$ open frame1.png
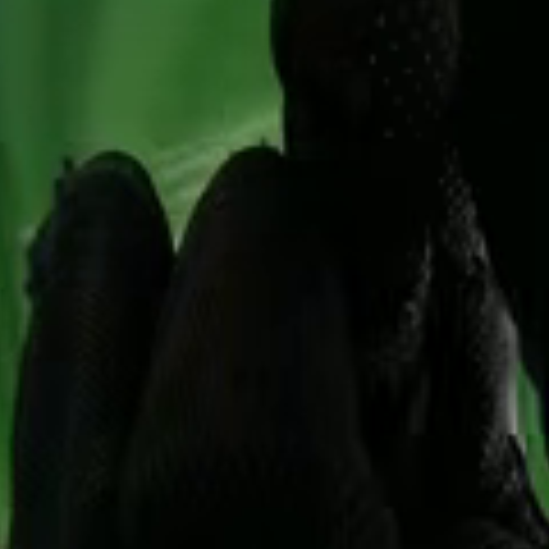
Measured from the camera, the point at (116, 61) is one hundred twenty-eight centimetres away.
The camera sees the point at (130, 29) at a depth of one hundred twenty-seven centimetres.
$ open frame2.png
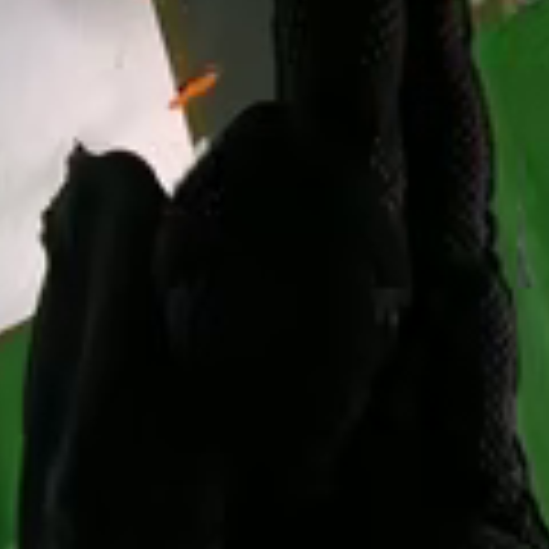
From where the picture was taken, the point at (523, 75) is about one hundred thirty-seven centimetres away.
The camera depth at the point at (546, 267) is one hundred thirty-nine centimetres.
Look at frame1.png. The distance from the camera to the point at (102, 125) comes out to one hundred thirty-one centimetres.
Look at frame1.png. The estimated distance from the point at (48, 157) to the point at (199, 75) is forty centimetres.
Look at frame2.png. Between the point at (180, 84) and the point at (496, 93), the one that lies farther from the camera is the point at (496, 93).
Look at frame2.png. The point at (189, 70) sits nineteen centimetres from the camera.
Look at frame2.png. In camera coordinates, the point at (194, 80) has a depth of nineteen centimetres.
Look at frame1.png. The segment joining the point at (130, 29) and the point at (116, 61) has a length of six centimetres.
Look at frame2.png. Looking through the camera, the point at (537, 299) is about one hundred thirty-nine centimetres away.
